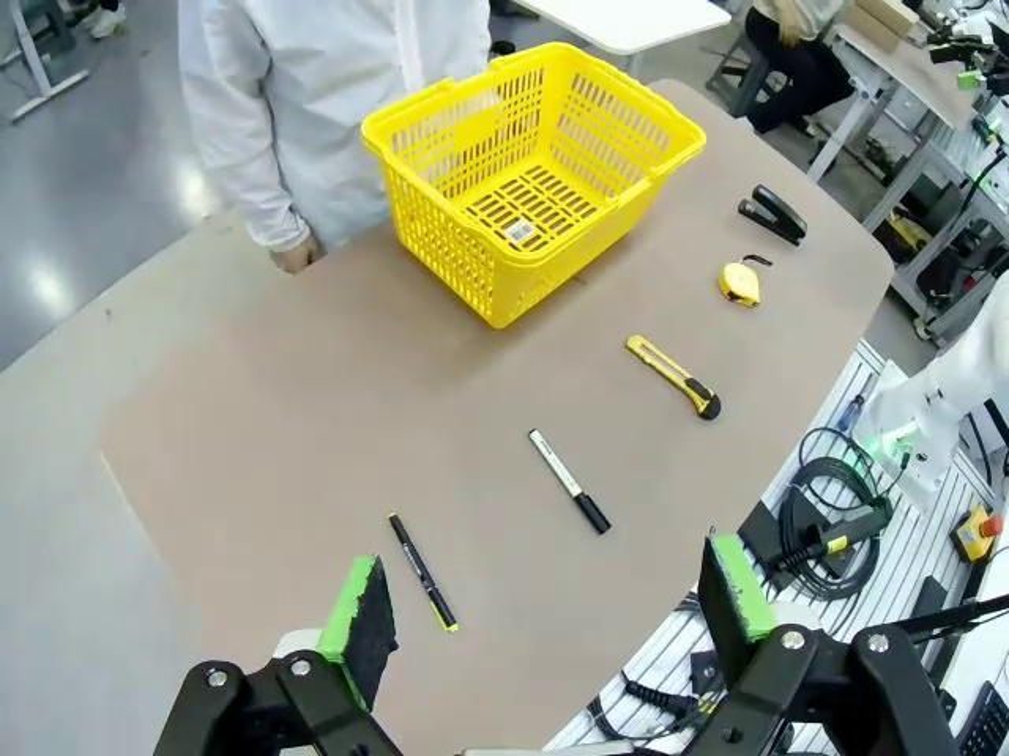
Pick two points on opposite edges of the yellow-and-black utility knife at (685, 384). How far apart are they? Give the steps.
Real span ≈ 14.6 cm
Edges: (633, 336), (717, 414)
Span in pixels = √((717 − 633)² + (414 − 336)²) = 115 px
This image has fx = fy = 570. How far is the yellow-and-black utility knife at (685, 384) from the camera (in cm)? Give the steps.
Depth = focal length × real span ÷ span in pixels = 570 × 14.6 ÷ 115 = 72.4 cm
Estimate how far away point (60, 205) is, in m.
1.716
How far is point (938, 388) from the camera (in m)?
0.762
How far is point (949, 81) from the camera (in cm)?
162.7
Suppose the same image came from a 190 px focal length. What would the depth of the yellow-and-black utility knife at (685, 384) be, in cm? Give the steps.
Depth = focal length × real span ÷ span in pixels = 190 × 14.6 ÷ 115 = 24.1 cm
